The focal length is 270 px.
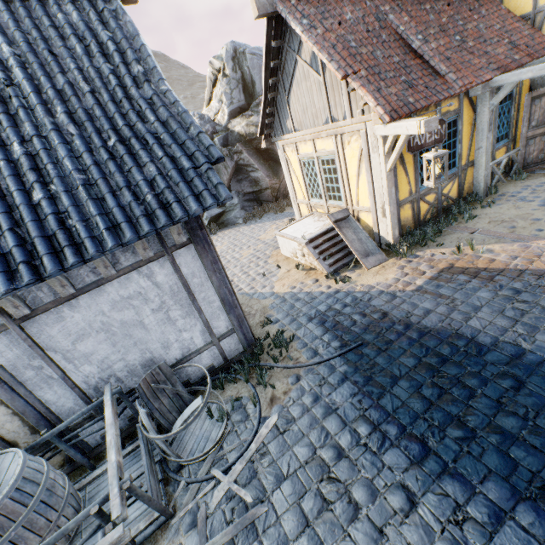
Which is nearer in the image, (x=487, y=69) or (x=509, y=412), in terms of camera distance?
(x=509, y=412)

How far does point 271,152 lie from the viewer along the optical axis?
1289cm

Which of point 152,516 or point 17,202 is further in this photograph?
point 152,516

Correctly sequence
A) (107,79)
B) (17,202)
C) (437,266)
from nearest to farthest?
(17,202)
(107,79)
(437,266)

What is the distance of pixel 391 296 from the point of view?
17.6ft

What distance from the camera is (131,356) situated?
4137 mm

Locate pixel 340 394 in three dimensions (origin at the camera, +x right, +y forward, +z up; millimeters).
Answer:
(975, 3924, -1760)

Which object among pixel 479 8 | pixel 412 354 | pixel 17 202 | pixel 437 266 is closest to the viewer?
pixel 17 202

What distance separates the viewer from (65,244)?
267cm

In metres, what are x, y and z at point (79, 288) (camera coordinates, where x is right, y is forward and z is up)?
(-2.49, 3.52, -0.20)

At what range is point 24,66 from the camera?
327 cm

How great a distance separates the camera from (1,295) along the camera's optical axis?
8.16ft

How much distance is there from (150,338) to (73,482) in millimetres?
2190

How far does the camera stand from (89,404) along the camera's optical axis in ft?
13.1

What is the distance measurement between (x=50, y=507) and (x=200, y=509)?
164cm

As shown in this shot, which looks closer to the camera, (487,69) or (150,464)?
(150,464)

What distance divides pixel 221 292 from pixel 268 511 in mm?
2869

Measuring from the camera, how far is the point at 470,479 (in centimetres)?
272

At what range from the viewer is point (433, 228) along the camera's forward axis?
22.2 ft

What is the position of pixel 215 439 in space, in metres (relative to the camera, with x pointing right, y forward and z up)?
(-0.81, 3.88, -2.38)

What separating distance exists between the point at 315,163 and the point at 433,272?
14.1ft

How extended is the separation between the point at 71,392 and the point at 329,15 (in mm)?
8670

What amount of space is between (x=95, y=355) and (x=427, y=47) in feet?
29.1
